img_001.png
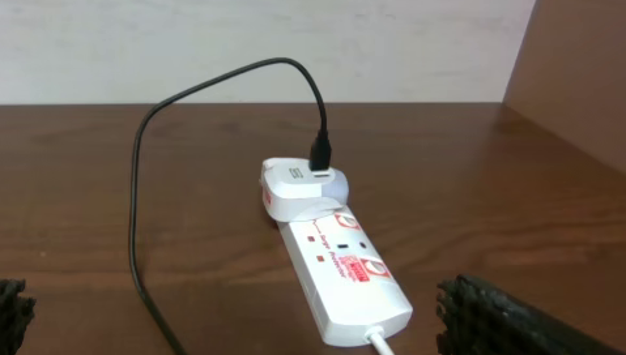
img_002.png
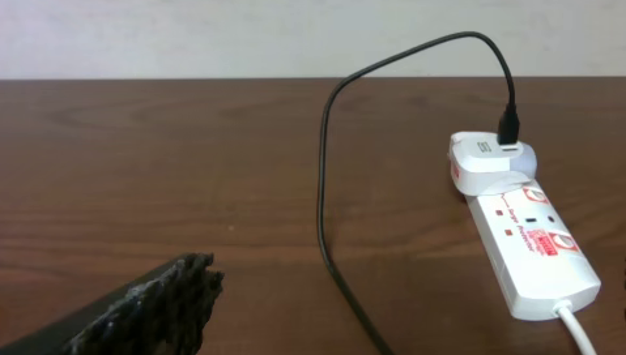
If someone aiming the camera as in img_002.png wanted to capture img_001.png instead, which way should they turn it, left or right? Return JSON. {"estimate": "right"}
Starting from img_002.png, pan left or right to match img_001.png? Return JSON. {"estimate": "right"}
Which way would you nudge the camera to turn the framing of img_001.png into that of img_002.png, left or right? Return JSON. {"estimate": "left"}
